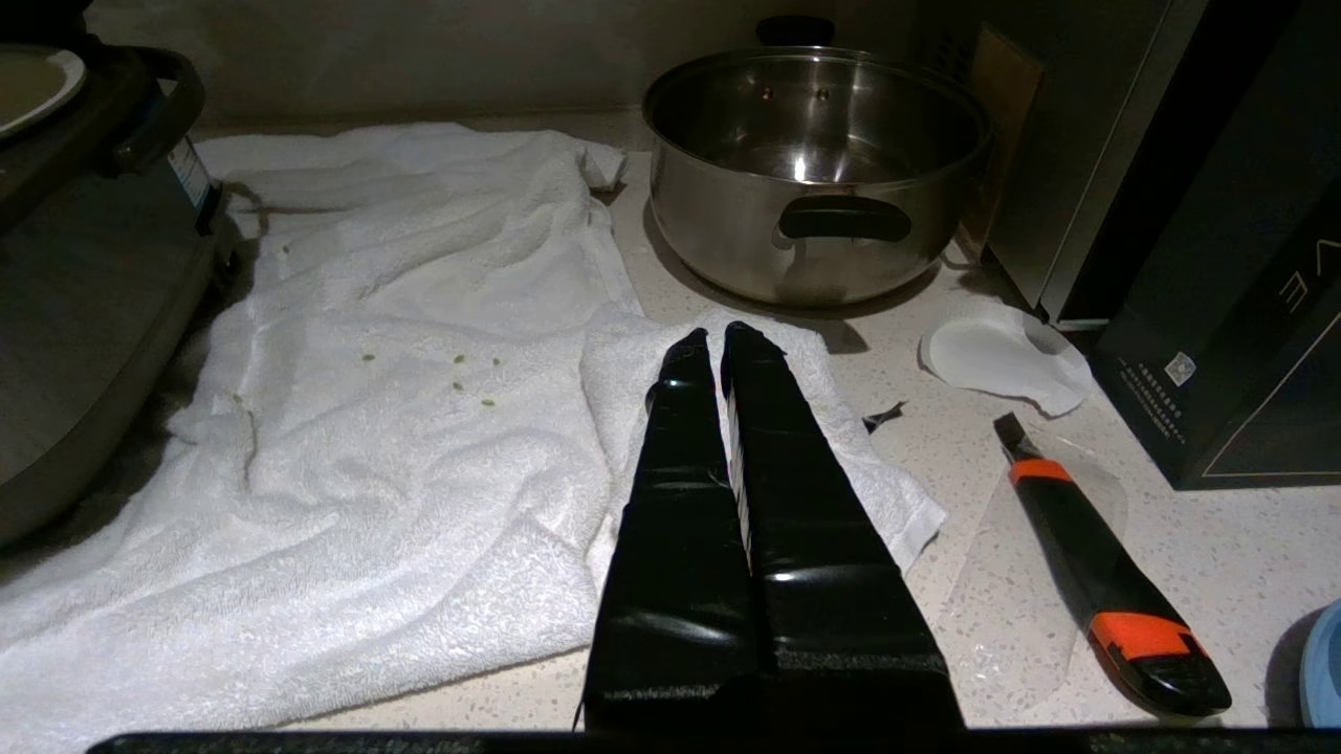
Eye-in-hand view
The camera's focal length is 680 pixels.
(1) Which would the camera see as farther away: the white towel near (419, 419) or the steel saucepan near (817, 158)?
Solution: steel saucepan
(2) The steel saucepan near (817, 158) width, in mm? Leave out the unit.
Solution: 219
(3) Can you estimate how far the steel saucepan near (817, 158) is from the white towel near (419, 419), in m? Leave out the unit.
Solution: 0.402
